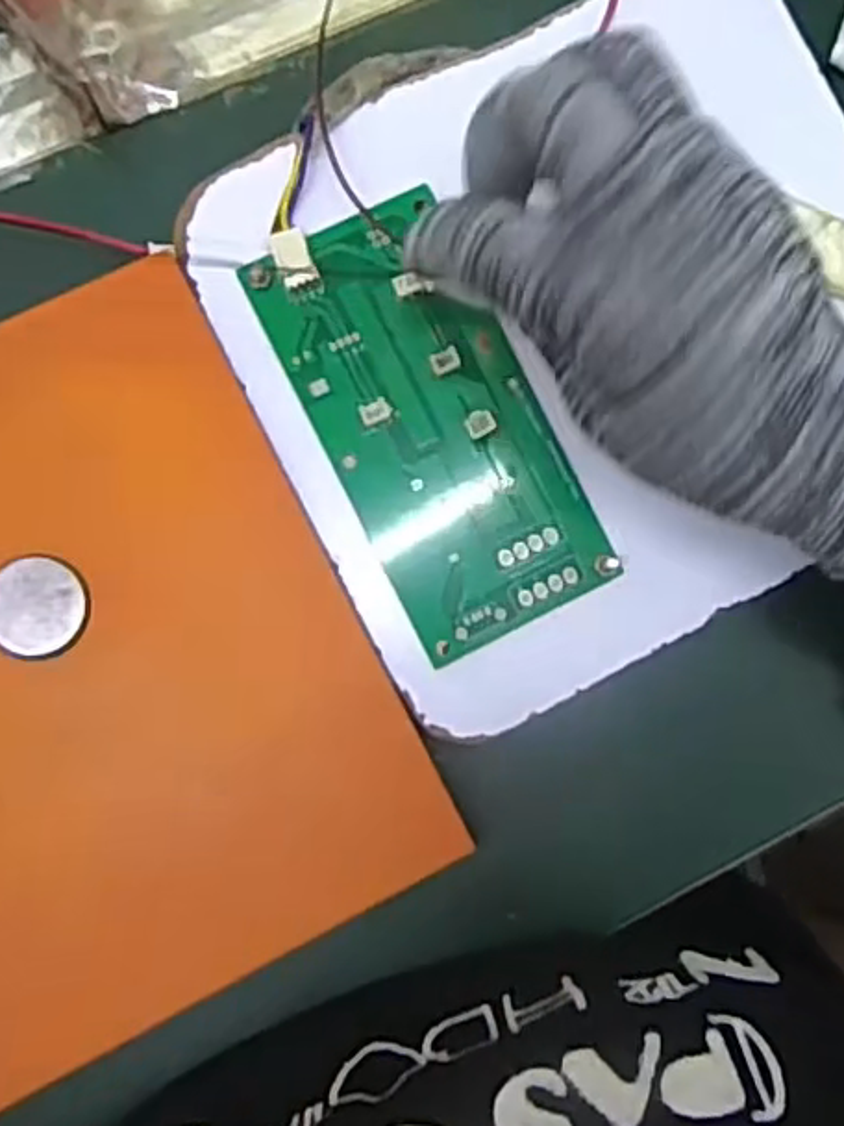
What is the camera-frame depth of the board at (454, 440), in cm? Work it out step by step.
Opposite edges: (329, 227), (528, 621)
Actual size across the line of sight ≈ 13.4 cm
Size in pixels = √((528 - 329)² + (621 - 227)²) = 441 px
Focal length ≈ 1050 px
Depth = focal length × actual size / size in pixels = 1050 × 13.4 / 441 = 31.9 cm
